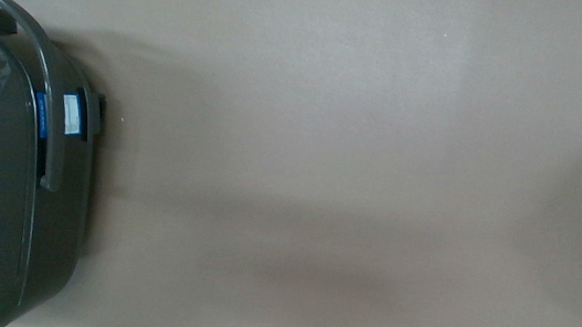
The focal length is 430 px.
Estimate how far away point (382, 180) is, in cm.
58.6
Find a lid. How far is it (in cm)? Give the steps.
Location: (14, 140)
Edge pixels: (14, 56), (14, 304)
Apparent size = 304 − 56 = 248 px
Real size ≈ 25.7 cm
Distance = focal length × real size ÷ apparent size = 430 × 25.7 ÷ 248 = 44.6 cm
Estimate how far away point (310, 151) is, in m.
0.578
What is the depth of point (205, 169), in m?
0.582
